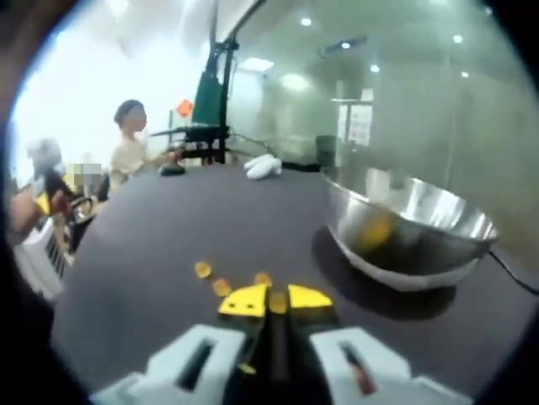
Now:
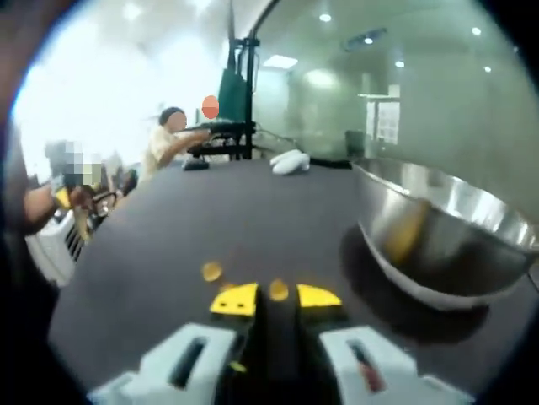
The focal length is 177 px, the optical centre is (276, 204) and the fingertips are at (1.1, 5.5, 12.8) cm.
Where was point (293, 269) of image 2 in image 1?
[272, 265]
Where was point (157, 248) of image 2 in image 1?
[147, 252]
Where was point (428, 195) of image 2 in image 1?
[388, 199]
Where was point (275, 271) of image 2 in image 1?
[257, 267]
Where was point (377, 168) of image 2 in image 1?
[345, 174]
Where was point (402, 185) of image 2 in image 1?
[364, 191]
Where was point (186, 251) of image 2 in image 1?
[175, 253]
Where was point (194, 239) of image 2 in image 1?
[181, 242]
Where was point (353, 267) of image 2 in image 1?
[325, 261]
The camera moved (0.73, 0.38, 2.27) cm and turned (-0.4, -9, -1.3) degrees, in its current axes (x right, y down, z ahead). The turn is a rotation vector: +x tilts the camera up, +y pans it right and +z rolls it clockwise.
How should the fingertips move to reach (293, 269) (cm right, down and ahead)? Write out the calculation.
In image 1: (272, 265)
Lens distortion: small
With the camera's turn undone = (272, 265) rotated by (0.4, 9, 1.3) degrees = (299, 264)
Shift in x = 299 - 293 = 6 px, too small to triangulate
Depth ~ 14.9 cm
Right of the camera ~ 1.5 cm
Down from the camera ~ 5.8 cm
Offset = (right, down, depth) - fingertips = (1.5, 5.8, 14.9) - (1.1, 5.5, 12.8) = (0.4, 0.3, 2.1) cm
If I closed now, would that point be between the fingertips? no
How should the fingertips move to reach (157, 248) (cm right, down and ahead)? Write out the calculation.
In image 1: (147, 252)
Lens distortion: too large to triangulate
Depth ~ 16.1 cm
Right of the camera ~ -13.4 cm
Down from the camera ~ 5.0 cm
Offset = (right, down, depth) - fingertips = (-13.4, 5.0, 16.1) - (1.1, 5.5, 12.8) = (-14.5, -0.5, 3.3) cm
If I closed now, would that point be between the fingertips? no
